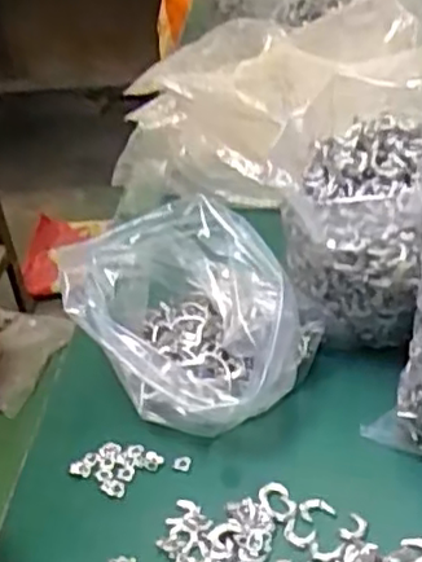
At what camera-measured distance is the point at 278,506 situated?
432 mm

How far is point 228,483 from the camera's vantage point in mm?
453

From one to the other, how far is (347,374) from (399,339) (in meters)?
0.043

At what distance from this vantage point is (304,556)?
0.399m

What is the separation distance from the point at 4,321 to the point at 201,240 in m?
1.504

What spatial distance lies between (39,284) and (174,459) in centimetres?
171.7

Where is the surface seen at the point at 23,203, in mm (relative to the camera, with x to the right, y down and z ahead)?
(-561, -222, 2427)

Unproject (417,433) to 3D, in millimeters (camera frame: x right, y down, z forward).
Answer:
(121, 89, 454)

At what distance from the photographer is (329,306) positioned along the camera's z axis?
532 millimetres

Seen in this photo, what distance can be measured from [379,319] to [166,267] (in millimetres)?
148

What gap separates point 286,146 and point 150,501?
24.5 cm

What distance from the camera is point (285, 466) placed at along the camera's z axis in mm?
462

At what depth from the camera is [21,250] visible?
2.288 metres

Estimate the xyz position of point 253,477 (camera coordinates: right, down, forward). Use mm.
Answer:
(25, 116, 457)

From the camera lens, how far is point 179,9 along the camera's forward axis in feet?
5.584

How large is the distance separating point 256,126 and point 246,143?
0.022 meters

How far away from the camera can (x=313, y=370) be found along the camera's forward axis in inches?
21.11

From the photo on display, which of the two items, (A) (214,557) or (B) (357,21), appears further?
(B) (357,21)

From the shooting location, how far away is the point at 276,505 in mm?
433
